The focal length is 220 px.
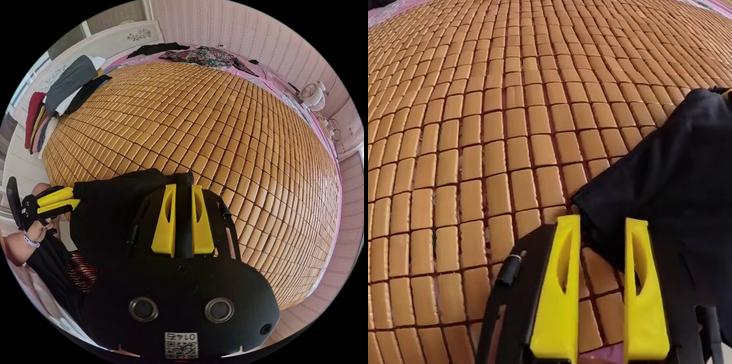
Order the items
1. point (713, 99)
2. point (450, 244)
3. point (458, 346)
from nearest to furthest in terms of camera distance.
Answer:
point (458, 346)
point (450, 244)
point (713, 99)

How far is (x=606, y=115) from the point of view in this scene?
0.244m

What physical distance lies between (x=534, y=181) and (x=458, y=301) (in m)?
0.118

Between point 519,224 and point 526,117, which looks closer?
point 519,224

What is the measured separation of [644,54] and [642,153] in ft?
0.802

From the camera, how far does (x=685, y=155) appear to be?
0.191 meters

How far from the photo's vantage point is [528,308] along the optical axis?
0.230 feet

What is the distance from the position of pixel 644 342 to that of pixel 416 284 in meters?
0.180

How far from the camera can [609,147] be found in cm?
22.0

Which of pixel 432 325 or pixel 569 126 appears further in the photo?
pixel 569 126

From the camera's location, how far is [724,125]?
20.0 centimetres

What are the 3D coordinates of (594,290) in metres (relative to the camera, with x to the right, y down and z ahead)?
(0.031, 0.081, 0.152)

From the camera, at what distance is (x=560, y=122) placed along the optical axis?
23.5cm

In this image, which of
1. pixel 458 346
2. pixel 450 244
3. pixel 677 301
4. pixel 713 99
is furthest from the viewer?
pixel 713 99

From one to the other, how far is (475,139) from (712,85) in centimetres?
37.1

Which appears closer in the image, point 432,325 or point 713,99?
point 432,325

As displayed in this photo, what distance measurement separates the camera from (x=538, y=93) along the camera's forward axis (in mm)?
260

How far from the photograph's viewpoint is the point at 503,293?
3.06 inches

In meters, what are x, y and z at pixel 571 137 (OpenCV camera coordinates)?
(0.021, -0.046, 0.226)

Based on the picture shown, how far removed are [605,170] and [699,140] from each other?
4.29 inches

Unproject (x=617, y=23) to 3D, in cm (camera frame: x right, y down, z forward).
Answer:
(11.5, -33.2, 38.6)

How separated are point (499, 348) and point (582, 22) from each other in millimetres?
490

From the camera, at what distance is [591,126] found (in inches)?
9.19
